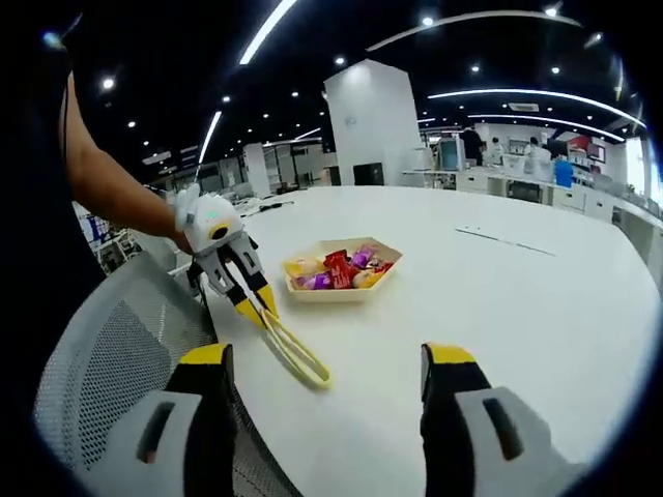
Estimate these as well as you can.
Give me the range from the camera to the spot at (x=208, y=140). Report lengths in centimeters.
468.6 centimeters.
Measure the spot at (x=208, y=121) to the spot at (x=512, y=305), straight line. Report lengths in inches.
Estimated: 214.4 inches.
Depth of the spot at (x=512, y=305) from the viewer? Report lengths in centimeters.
22.0 centimeters.
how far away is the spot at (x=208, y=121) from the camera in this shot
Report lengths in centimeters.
Roughly 371.7 centimeters from the viewpoint.
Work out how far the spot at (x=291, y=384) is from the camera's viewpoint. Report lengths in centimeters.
19.5 centimeters or so.
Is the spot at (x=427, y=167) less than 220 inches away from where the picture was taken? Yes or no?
Yes
